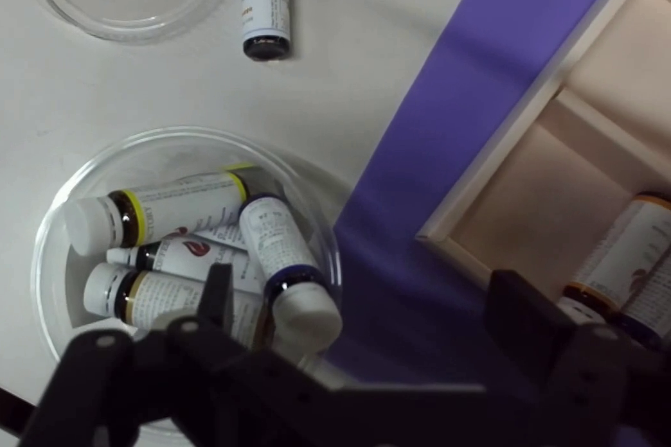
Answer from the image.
**Once the image is turned upside down by a half-turn rotation, is the gold-banded bottle at (161, 298) on the right or left of the white cap at (308, 317)?
A: left B: right**
B

**If x-coordinates increased from the right edge toward the left edge, would the white cap at (308, 317) have a higher x-coordinate than the gold-banded bottle at (161, 298)?
A: no B: yes**
A

**If the robot turns its camera a little to the left, does the yellow-banded bottle at (187, 203) move toward the middle of the view?
A: yes B: no**
A

**A curtain is raised over the photo from its bottom edge. Which of the yellow-banded bottle at (187, 203) or the white cap at (308, 317) gets covered first?
A: the white cap B: the yellow-banded bottle**
A

**If you scatter-plot the objects' pixel coordinates on matplotlib's default y-up axes without inverting them, which of the yellow-banded bottle at (187, 203) or the gold-banded bottle at (161, 298) is plotted lower?
A: the yellow-banded bottle B: the gold-banded bottle**
A

